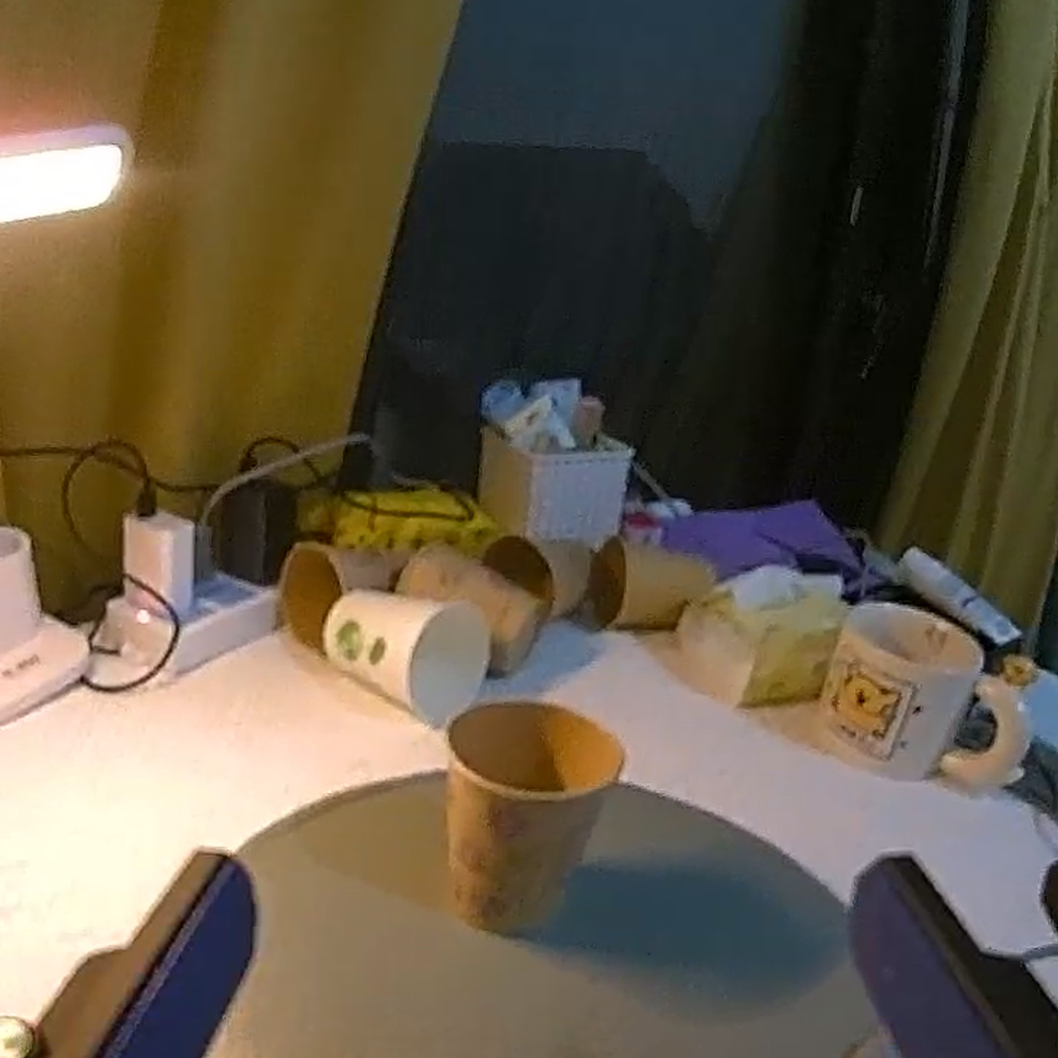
Q: How long is it, the brown paper cup at (523, 812) in centimetres? Just the number.
A: 9.5
Q: need width of the brown paper cup at (523, 812)
(in centimetres) Just the number.
A: 5.8
Q: Say the depth of the brown paper cup at (523, 812). (in centimetres) Just the number.
A: 33.0
